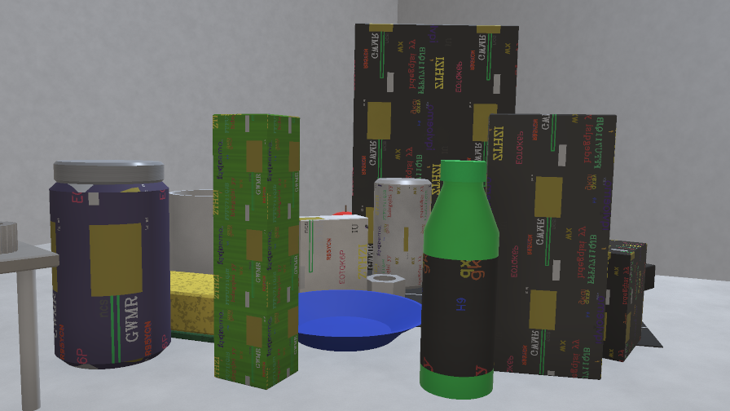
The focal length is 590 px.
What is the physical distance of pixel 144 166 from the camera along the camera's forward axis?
0.419 metres

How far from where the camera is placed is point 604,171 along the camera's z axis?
1.316 ft

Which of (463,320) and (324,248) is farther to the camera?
(324,248)

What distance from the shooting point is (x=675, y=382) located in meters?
0.413

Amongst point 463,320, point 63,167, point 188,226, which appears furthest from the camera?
point 188,226

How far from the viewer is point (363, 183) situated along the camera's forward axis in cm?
75.5

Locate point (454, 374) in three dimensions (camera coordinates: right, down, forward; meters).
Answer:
(0.057, 0.108, 0.378)

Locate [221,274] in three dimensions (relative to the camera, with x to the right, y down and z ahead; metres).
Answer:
(-0.096, 0.046, 0.396)

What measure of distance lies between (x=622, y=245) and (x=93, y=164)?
0.406 meters

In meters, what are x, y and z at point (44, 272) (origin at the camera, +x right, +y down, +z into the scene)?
(-0.389, 0.082, 0.719)

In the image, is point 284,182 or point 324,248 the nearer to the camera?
point 284,182

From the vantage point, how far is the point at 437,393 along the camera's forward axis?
38.3 cm

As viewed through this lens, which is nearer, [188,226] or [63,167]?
[63,167]

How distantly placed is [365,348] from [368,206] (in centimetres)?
31.6

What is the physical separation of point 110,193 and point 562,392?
332mm

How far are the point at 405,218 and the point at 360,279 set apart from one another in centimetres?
8.8

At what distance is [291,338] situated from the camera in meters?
0.409

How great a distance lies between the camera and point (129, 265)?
41.3 centimetres

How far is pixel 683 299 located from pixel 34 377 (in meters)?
0.619

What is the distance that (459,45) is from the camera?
73.6cm

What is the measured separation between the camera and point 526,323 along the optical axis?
0.420m

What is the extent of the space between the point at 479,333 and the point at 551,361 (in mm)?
79

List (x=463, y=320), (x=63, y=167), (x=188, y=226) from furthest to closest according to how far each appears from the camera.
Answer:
(x=188, y=226) > (x=63, y=167) > (x=463, y=320)
